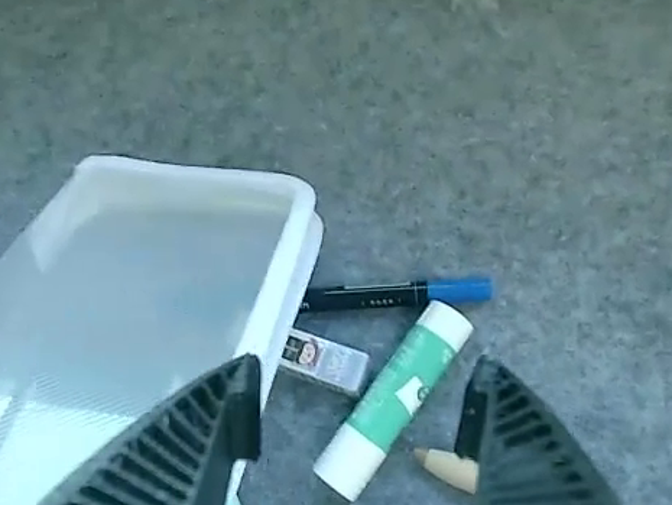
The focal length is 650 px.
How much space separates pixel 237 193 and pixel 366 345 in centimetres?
9.6

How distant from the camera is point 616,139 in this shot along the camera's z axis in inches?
11.63

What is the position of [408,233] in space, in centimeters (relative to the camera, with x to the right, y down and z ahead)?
(3.3, -0.9, 29.6)

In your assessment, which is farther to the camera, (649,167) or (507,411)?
(649,167)

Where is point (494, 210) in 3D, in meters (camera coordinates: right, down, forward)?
(0.070, -0.019, 0.292)

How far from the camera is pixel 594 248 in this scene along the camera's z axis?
0.909ft

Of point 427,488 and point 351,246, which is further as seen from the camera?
point 351,246

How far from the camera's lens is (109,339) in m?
0.301

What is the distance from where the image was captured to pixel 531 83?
0.316 m

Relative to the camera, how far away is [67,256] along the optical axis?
1.062 ft

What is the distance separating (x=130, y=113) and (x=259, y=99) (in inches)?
2.94

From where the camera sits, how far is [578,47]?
1.050 feet

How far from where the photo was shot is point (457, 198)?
0.298 m

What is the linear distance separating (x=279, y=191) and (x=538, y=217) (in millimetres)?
116

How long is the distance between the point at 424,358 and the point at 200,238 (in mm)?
126

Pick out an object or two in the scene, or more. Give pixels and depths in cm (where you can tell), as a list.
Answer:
- pencil (450, 468)
- glue stick (386, 404): 24.8 cm
- blue-capped pen (398, 294): 27.4 cm

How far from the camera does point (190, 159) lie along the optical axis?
0.337m

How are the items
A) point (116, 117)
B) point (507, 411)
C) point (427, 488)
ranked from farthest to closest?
point (116, 117)
point (427, 488)
point (507, 411)
